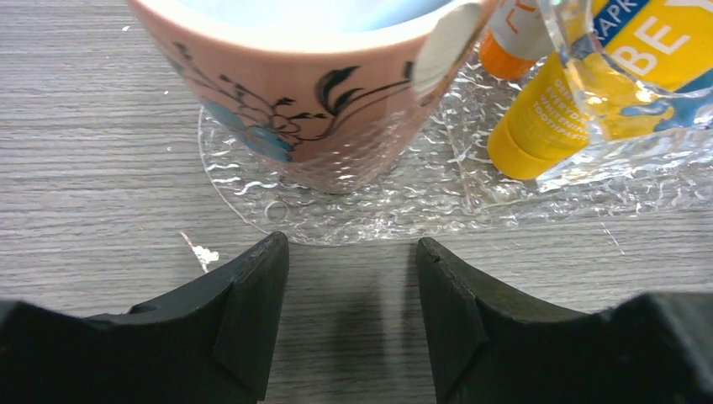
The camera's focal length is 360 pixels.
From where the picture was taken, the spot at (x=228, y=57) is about 0.06 m away.
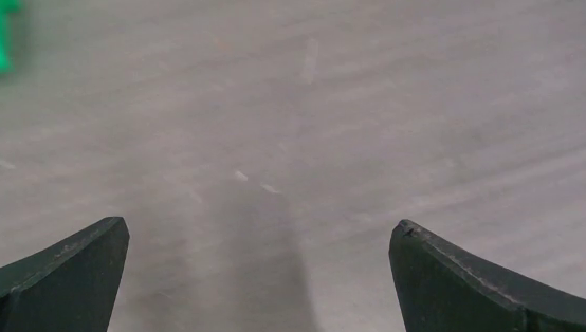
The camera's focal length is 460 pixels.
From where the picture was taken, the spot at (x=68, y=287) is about 0.10 m away.
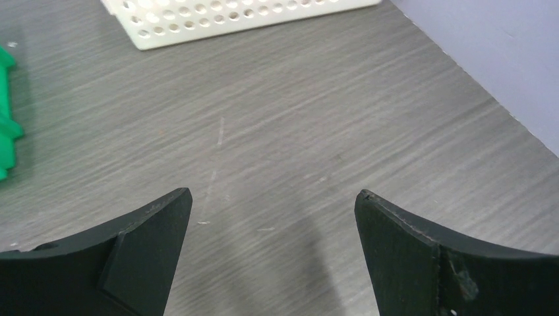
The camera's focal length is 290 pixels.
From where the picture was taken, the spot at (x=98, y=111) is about 0.26 m away.
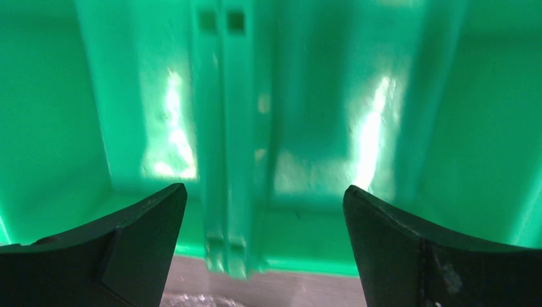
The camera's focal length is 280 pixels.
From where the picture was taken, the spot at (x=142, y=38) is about 0.17 m away.
